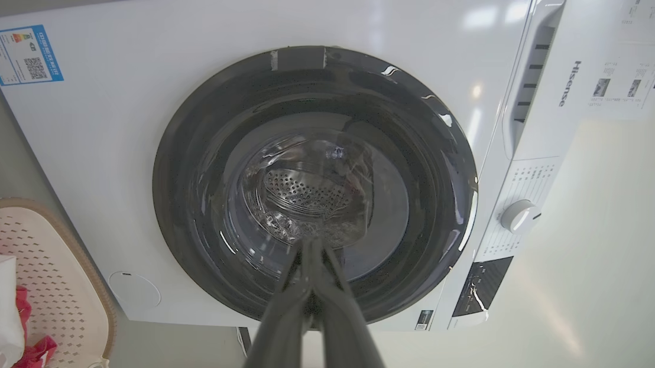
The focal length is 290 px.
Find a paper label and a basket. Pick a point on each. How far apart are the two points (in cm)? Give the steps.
Paper label: at (17, 48), depth ≈ 36.2 cm
Basket: at (12, 222), depth ≈ 34.6 cm
Difference in the image plane ≈ 23.4 cm
Depth difference = 36.2 - 34.6 = 1.6 cm
Total distance = sqrt(difference in the image plane^2 + depth difference^2) = sqrt(23.4^2 + 1.6^2) = 23.5 cm
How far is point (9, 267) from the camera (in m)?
0.343
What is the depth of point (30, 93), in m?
0.394
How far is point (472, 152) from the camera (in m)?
0.400
